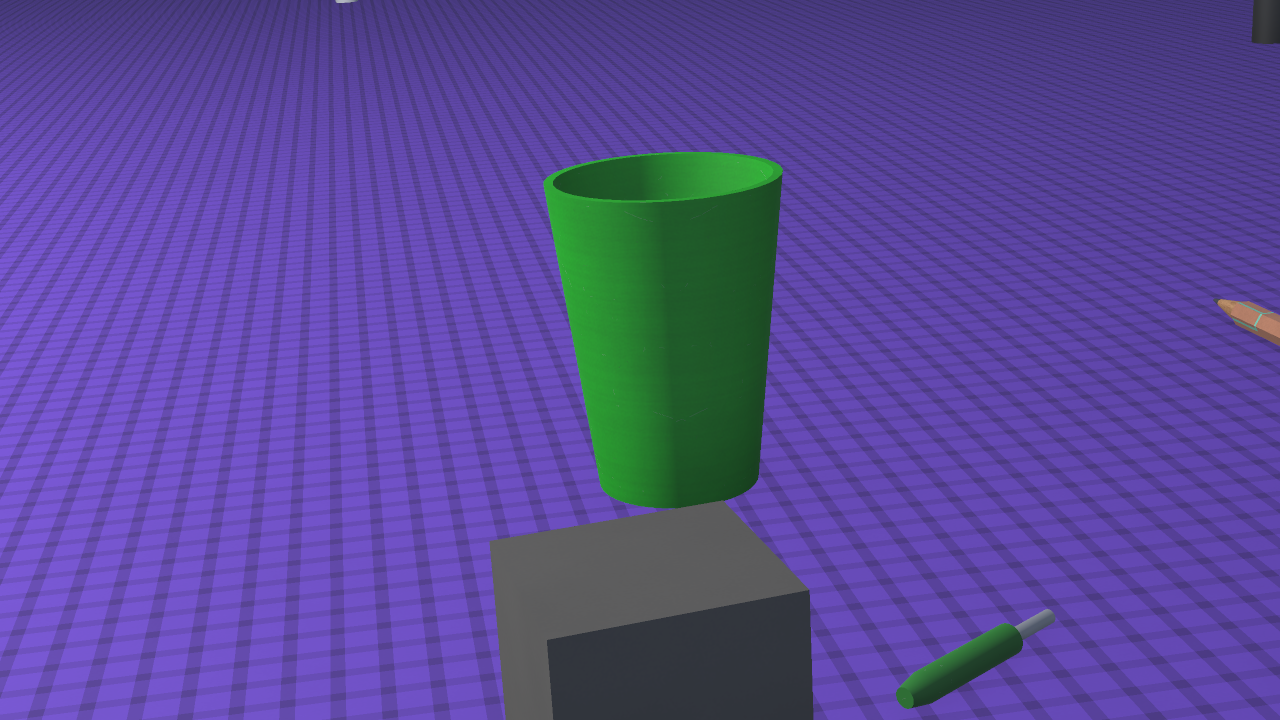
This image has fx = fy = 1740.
What is the direct line distance between the spot at pixel column 667, row 626 and the cup at column 670, row 316 (centimetres)? Answer: 18.2
From the viewpoint of this shot, is the cup at column 670, row 316 under 28 cm away? Answer: no
Quick one: depth of the plug at column 969, row 661 (centimetres)? Answer: 43.5
How far does the spot at pixel column 729, row 294 lie from the point of view of this shot (centimetres)? Answer: 53.5
How much distance lies between the plug at column 969, row 661 and the spot at pixel column 767, row 252, point to point (centimetres)? Answer: 15.9
Range to the spot at pixel column 687, row 604 (centimetres)? Answer: 36.8
Does the spot at pixel column 767, row 252 lie farther from the camera than the spot at pixel column 667, row 626? Answer: yes
